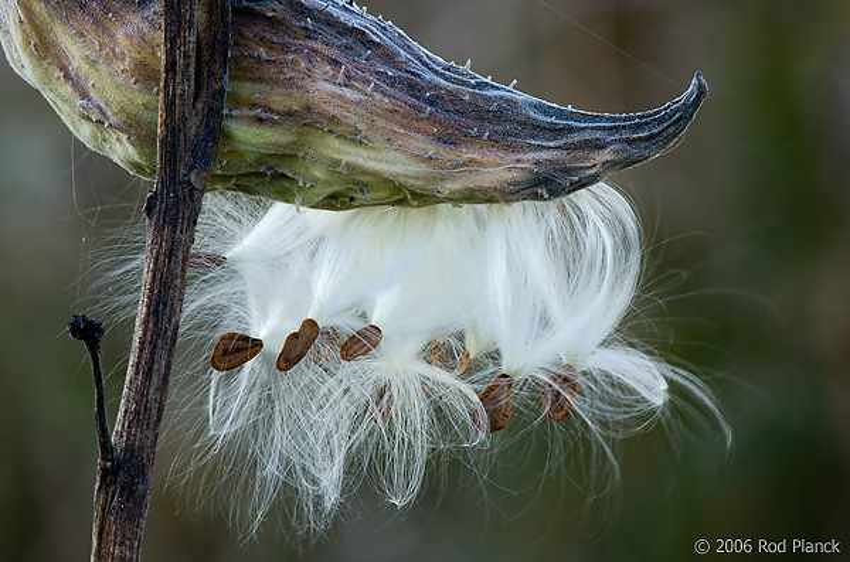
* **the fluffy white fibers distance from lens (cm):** 17.6
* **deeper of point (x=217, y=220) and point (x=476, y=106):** point (x=217, y=220)
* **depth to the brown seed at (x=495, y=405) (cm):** 16.7
